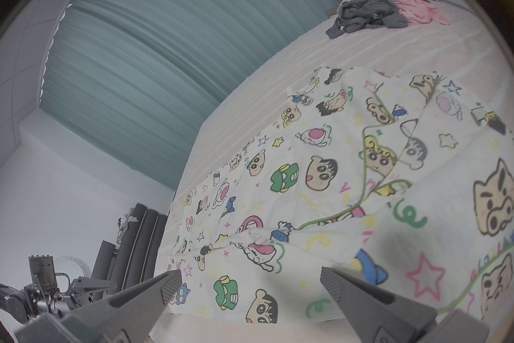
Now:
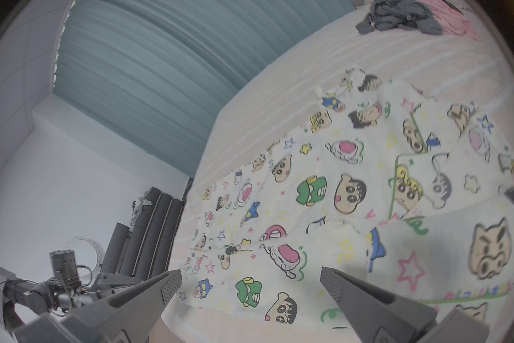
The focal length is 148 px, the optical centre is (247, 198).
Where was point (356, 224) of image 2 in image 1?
[331, 200]
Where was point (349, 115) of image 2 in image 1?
[317, 106]
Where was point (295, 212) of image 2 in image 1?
[269, 201]
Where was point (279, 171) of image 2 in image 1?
[254, 166]
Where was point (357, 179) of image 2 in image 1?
[328, 158]
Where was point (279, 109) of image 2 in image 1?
[255, 112]
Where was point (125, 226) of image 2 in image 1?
[111, 244]
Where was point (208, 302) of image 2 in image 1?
[187, 308]
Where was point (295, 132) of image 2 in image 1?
[268, 129]
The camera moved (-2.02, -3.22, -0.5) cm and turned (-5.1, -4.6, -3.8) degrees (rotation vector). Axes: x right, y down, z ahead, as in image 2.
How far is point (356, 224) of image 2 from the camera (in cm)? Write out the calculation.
Match in image 1: (331, 200)
Lens distortion: too large to triangulate
Depth ≈ 13.3 cm
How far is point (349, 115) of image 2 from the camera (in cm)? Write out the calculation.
Match in image 1: (317, 106)
Lens distortion: too large to triangulate
Depth ≈ 19.2 cm
